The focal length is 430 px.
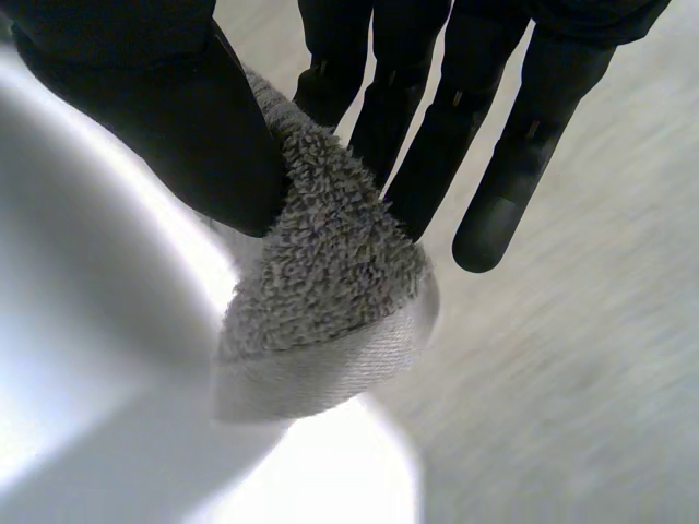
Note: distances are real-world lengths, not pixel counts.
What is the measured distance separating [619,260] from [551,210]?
11.1 centimetres

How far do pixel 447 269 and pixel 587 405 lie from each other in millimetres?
274

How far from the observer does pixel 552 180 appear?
1.850 ft

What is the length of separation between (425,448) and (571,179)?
438 mm

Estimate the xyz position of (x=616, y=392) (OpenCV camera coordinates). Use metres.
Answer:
(0.374, 0.185, 0.589)

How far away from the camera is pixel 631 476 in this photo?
0.60m

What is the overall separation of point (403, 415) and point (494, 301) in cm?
22.2

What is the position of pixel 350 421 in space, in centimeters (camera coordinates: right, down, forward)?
(0.5, 19.7, 51.7)

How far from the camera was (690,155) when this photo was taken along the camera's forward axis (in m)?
0.53

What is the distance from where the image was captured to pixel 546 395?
1.998ft

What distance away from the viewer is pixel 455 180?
58.8cm

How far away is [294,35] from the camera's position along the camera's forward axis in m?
0.60

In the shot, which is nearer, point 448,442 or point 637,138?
point 637,138

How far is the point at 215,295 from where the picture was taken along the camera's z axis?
0.48 m

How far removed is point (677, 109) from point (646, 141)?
48 millimetres

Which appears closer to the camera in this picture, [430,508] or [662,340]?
[662,340]

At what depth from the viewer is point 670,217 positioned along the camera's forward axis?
1.780 feet

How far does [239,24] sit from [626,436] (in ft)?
2.62

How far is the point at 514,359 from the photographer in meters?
0.61

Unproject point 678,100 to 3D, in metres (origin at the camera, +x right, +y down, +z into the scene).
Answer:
(0.407, -0.193, 0.521)
